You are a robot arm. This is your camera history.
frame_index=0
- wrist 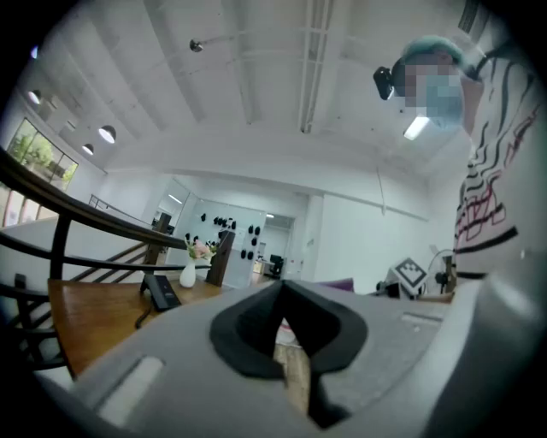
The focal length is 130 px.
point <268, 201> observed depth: 438 centimetres
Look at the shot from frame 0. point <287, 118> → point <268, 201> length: 258 centimetres
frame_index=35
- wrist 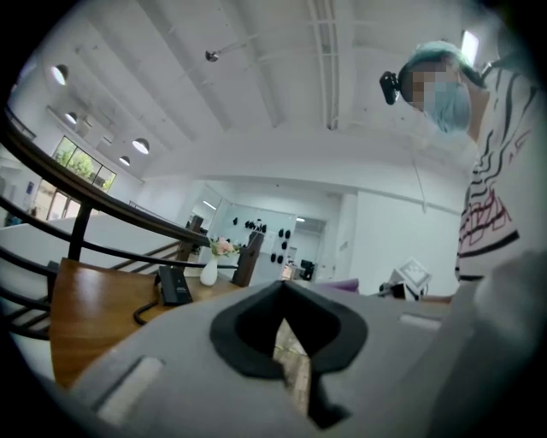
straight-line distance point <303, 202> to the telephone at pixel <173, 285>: 407 centimetres
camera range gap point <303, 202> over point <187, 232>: 335 centimetres
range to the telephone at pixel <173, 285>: 57 centimetres
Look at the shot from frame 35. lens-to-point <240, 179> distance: 269 centimetres
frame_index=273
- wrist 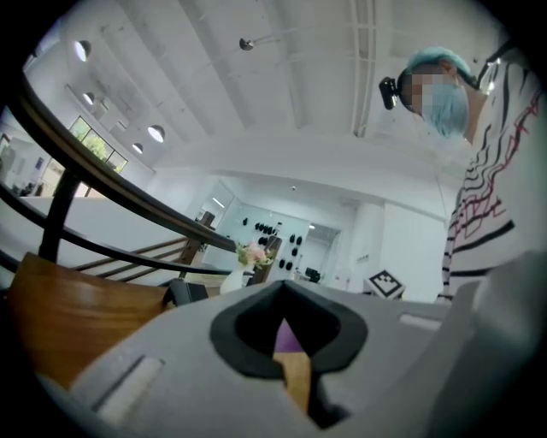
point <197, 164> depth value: 302 centimetres
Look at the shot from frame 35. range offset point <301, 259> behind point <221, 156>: 142 centimetres
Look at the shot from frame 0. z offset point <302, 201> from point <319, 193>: 194 centimetres
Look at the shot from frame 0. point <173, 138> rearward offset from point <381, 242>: 43 centimetres
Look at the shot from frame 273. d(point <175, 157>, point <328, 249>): 629 centimetres
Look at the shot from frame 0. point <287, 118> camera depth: 276 centimetres
